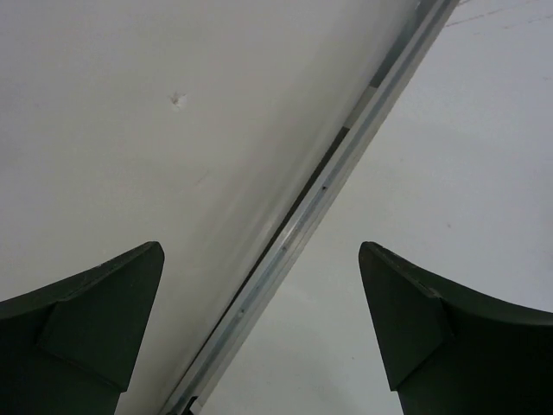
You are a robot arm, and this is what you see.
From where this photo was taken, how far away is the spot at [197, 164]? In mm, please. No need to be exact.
258
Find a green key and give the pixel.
not in view
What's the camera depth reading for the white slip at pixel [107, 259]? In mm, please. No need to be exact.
not in the image
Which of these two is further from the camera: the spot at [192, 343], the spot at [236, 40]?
spot at [192, 343]
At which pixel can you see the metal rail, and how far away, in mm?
[320, 199], 358 mm
